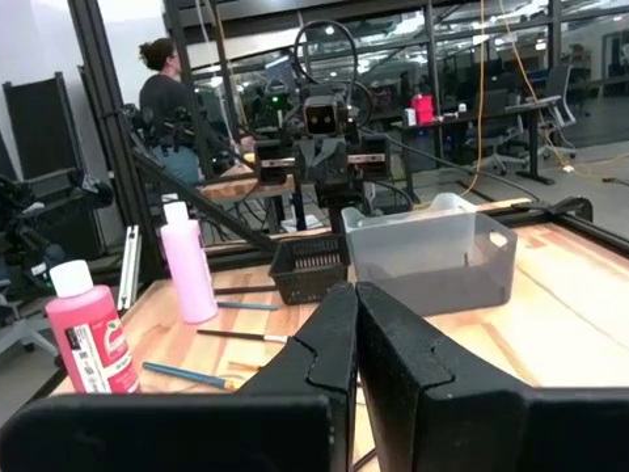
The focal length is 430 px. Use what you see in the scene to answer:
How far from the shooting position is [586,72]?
4.554m

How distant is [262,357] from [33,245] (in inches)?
23.13

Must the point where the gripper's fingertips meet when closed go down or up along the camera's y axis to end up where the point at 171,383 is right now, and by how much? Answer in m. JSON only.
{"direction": "down", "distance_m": 0.139}

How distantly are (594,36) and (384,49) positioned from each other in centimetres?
224.8

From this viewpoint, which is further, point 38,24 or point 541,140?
point 541,140

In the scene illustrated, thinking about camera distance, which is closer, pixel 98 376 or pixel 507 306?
pixel 98 376

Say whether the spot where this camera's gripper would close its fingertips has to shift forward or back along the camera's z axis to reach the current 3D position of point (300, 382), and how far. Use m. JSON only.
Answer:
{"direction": "back", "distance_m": 0.047}

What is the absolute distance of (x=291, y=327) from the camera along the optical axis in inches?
21.12

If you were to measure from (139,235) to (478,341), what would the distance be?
0.582 metres

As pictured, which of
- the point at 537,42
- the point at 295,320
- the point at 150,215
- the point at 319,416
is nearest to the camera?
the point at 319,416

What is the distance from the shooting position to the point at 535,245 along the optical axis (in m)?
0.660

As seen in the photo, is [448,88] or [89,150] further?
[448,88]

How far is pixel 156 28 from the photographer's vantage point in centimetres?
374.9

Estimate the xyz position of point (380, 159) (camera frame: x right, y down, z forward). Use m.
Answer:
(0.090, -0.104, 0.580)

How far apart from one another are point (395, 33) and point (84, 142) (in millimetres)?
3247

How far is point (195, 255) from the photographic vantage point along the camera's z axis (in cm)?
58.3

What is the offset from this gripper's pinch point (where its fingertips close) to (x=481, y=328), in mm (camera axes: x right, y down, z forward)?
(170, 83, 356)

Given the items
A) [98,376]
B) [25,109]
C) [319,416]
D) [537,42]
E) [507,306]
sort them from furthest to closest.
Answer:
1. [537,42]
2. [25,109]
3. [507,306]
4. [98,376]
5. [319,416]

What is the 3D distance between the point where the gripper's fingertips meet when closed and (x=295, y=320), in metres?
0.452

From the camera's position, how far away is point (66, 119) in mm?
3495

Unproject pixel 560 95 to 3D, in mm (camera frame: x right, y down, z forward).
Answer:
(2530, -1451, 4327)

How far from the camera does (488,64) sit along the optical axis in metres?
4.584

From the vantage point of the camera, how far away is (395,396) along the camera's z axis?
0.078m

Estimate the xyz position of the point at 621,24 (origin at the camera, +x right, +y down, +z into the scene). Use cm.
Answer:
(326.3, -224.7, 443.3)

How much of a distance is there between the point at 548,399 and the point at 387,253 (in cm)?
57.5

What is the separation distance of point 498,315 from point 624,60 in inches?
215.51

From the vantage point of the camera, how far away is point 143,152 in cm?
73.1
